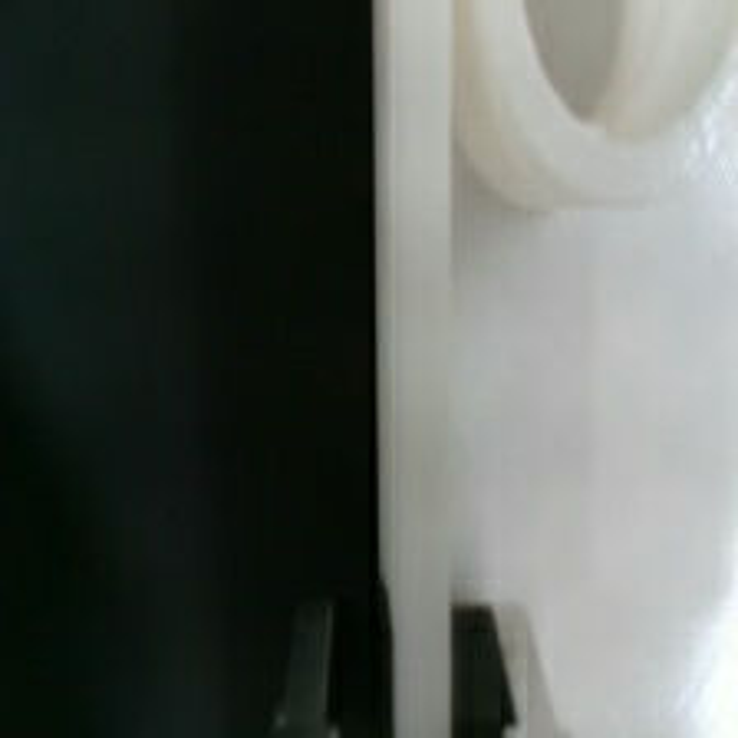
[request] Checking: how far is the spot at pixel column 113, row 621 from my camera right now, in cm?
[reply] It's 10.6 centimeters away.
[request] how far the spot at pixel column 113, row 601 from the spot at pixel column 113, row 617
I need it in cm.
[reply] I'd say 0.2 centimeters.
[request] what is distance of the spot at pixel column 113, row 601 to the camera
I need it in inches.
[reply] That's 4.2 inches.
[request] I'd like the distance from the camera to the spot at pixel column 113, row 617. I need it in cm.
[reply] I'd estimate 10.6 centimeters.
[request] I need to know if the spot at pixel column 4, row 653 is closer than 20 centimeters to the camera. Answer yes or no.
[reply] yes
